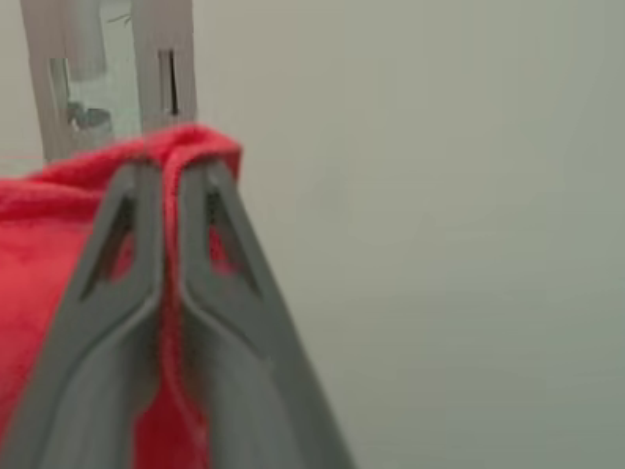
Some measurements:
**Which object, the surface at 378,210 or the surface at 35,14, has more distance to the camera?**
Between the surface at 378,210 and the surface at 35,14, the greater distance from the camera belongs to the surface at 378,210.

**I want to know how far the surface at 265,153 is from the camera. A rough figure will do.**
Measured from the camera, the surface at 265,153 is 41 centimetres away.

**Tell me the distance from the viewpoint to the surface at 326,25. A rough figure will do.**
In this image, the depth of the surface at 326,25 is roughly 38 centimetres.

